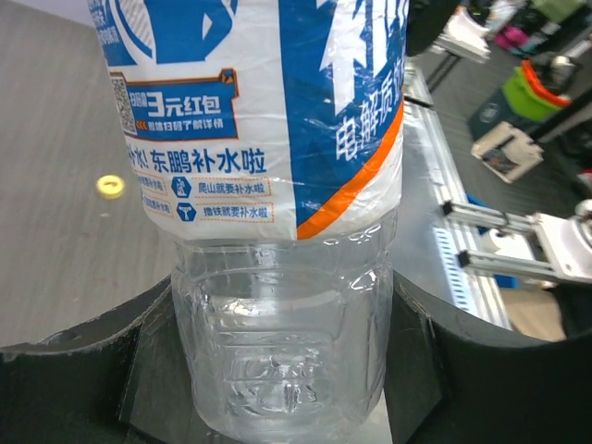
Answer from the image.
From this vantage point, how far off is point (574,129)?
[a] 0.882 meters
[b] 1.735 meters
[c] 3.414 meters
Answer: [c]
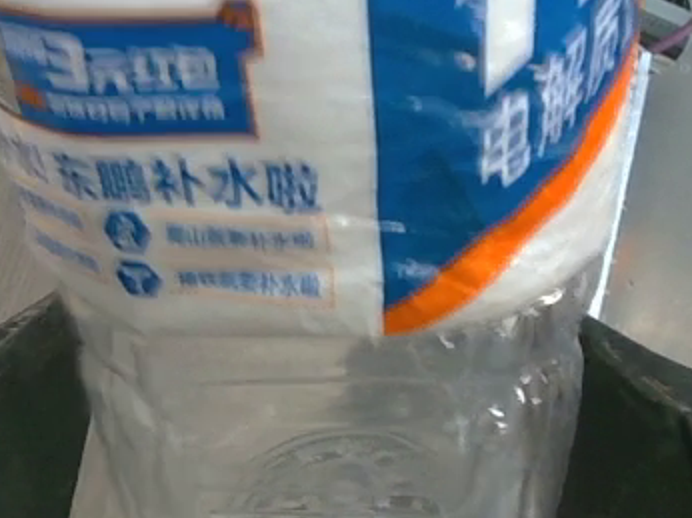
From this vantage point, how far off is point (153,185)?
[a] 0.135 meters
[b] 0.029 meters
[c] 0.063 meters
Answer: [c]
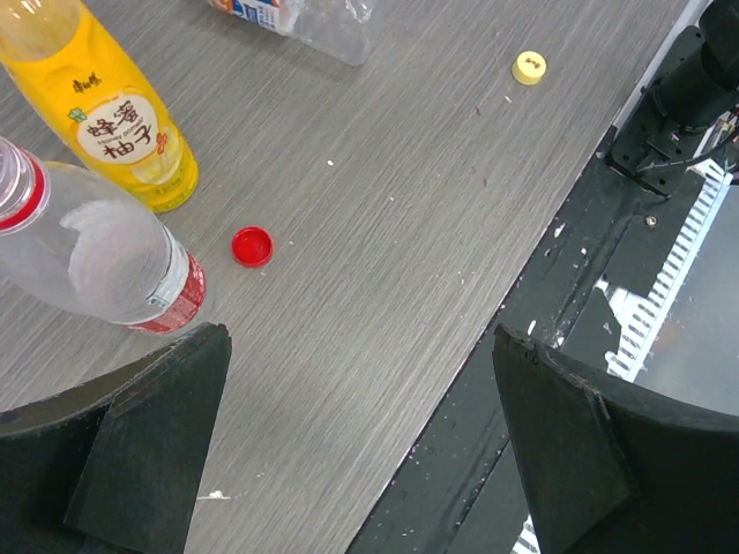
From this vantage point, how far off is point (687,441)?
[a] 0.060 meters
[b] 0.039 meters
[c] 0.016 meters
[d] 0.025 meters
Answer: [a]
